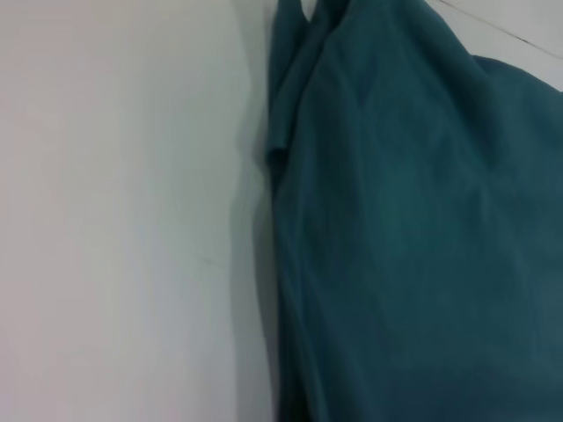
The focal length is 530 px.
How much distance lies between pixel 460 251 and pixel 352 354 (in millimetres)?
101

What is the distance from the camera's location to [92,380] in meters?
0.174

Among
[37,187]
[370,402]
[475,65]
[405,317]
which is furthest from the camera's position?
[475,65]

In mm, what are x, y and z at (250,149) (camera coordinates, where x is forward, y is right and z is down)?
(253, -12, -31)

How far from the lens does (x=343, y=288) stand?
0.770 feet

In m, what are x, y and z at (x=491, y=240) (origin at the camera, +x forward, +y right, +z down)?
(0.308, 0.123, 0.015)

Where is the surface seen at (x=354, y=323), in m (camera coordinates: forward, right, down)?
(0.232, 0.034, 0.047)

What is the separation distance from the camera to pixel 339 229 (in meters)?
0.242

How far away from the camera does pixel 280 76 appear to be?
0.277 meters

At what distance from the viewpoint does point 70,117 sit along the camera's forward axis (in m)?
0.207

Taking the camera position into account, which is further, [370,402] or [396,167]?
[396,167]

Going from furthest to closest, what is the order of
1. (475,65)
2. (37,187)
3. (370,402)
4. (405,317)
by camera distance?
1. (475,65)
2. (405,317)
3. (370,402)
4. (37,187)

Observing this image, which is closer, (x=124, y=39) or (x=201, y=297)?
(x=201, y=297)

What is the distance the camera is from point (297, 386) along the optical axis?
0.688ft

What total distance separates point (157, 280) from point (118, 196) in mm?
35

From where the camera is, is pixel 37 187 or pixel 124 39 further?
pixel 124 39

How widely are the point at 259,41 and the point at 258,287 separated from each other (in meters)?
0.139

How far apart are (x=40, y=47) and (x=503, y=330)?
0.850 feet

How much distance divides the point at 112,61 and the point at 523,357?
0.253 m

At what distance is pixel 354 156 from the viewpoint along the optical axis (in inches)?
10.08

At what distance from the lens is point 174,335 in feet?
0.640

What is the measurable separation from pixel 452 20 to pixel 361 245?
26.8 centimetres

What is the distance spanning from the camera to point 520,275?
0.315 m
